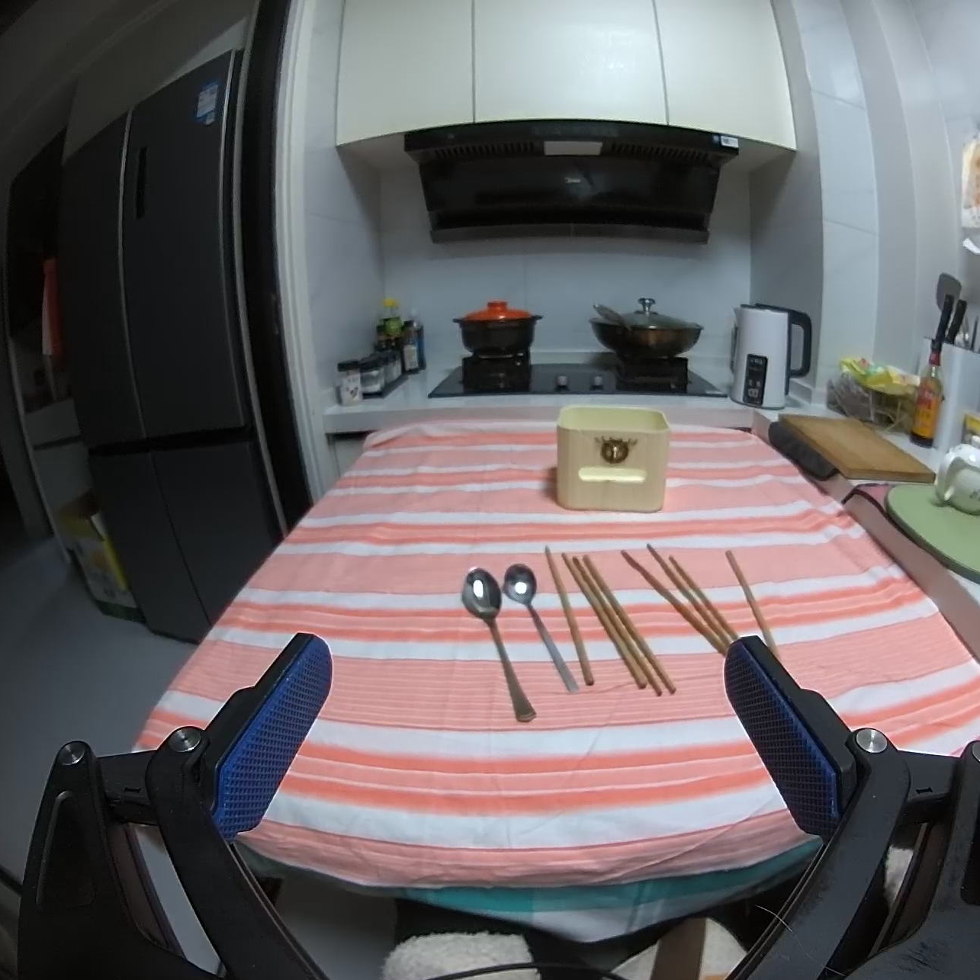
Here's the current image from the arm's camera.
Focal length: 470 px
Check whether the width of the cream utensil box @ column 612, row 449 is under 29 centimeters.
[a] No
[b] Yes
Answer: [b] Yes
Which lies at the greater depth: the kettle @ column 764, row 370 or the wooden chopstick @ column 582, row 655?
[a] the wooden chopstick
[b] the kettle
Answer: [b] the kettle
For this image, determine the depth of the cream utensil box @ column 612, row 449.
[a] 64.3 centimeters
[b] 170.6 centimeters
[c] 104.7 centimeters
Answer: [a] 64.3 centimeters
